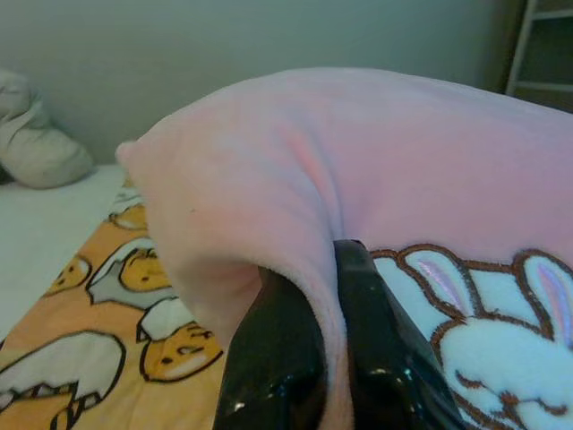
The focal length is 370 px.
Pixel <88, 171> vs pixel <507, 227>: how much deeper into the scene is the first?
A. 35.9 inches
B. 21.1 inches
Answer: A.
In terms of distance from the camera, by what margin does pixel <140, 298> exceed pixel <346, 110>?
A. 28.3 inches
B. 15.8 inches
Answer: B.
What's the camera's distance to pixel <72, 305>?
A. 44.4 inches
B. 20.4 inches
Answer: B.
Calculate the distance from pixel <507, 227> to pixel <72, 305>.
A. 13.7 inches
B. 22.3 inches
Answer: B.
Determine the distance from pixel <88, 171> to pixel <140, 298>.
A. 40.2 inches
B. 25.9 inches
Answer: B.
